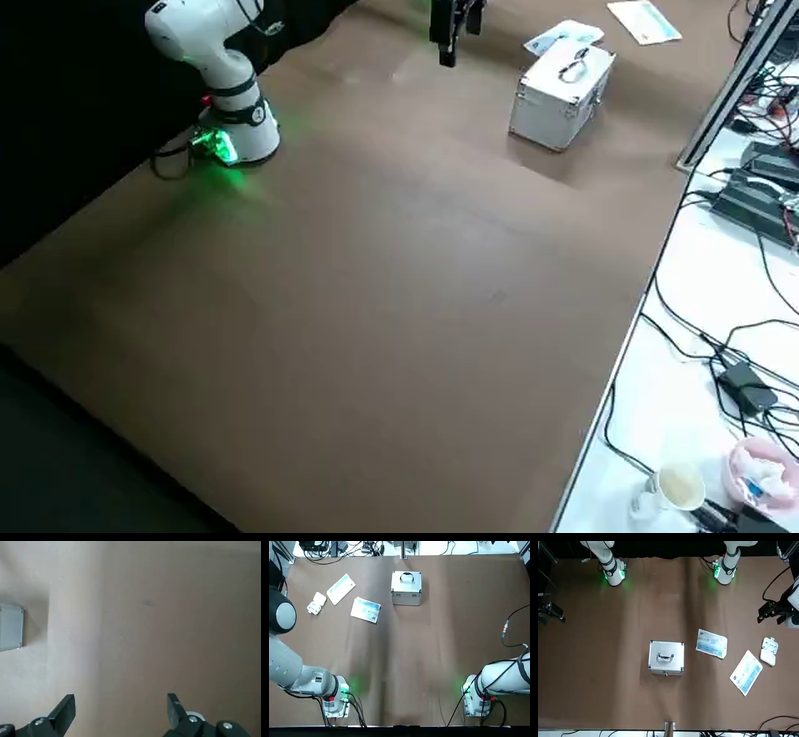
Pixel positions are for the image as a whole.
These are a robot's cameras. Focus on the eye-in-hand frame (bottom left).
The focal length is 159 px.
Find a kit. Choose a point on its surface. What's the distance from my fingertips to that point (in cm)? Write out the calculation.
Where the fingertips would meet: pixel (122, 695), depth: about 15.6 cm
Kit: pixel (10, 627), depth: about 53.9 cm
Ahead = object depth - fingertip depth = 53.9 - 15.6 = 38.3 cm
Right of the fingertips: about -40.7 cm
Down from the fingertips: about -9.6 cm
Total distance = sqrt(ahead^2 + right^2 + down^2) = sqrt(38.3^2 + (-40.7)^2 + (-9.6)^2) = 56.7 cm
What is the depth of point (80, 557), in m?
0.580
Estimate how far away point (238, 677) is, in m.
0.609
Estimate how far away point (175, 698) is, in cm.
12.3
